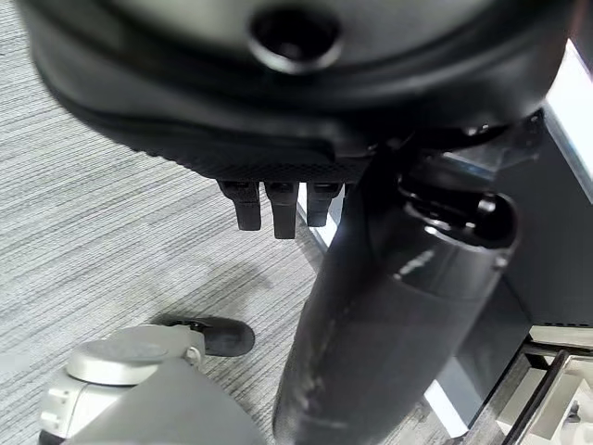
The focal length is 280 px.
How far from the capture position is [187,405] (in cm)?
19.6

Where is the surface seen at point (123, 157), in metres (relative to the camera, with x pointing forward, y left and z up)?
(0.588, 0.391, 0.159)

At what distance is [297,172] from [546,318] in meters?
0.79

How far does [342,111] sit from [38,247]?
26.79 inches

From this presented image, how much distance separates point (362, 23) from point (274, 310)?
0.63 meters

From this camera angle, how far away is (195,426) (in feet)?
0.58

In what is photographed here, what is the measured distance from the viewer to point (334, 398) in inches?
3.34

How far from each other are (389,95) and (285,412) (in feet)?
0.35

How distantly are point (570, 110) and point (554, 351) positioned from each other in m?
0.72

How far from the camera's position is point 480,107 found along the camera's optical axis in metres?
0.06

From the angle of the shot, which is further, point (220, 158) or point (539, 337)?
point (539, 337)

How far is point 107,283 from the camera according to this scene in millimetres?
537

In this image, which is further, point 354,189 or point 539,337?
point 539,337

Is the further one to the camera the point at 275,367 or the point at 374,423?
the point at 275,367

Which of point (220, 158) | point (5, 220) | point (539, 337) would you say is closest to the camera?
point (220, 158)

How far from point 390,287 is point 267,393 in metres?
0.63

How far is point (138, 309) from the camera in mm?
545

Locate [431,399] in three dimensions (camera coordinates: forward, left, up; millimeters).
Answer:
(549, -235, -323)

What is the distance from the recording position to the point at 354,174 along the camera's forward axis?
8.6 cm

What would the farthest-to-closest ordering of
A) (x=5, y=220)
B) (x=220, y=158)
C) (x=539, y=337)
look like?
1. (x=539, y=337)
2. (x=5, y=220)
3. (x=220, y=158)

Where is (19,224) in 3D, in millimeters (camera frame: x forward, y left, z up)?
(507, 530, 15)

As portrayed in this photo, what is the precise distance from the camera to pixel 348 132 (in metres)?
0.06

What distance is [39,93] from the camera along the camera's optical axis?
1.831 ft
